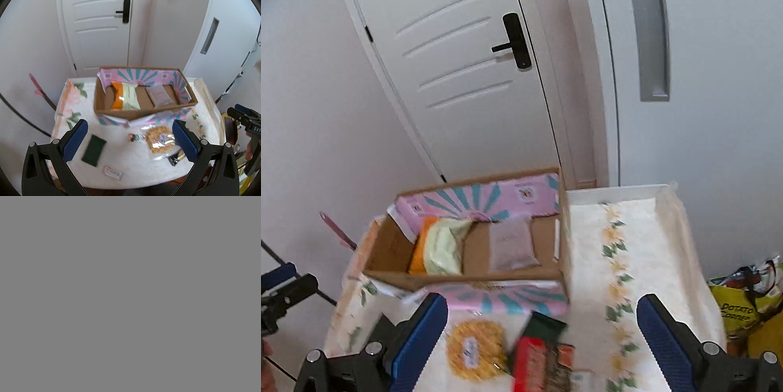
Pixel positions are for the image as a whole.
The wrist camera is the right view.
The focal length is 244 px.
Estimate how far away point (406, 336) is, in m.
0.072
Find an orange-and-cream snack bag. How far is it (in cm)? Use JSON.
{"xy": [441, 247], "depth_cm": 37.2}
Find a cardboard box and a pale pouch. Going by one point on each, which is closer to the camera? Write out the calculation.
Cardboard box: pixel (467, 276), depth: about 25.8 cm
Pale pouch: pixel (510, 247), depth: about 35.6 cm
Comparison: 25.8 < 35.6
Closer: cardboard box
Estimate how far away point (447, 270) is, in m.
0.367
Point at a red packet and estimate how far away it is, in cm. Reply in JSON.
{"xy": [534, 367], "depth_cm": 24.6}
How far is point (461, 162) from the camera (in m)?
1.376
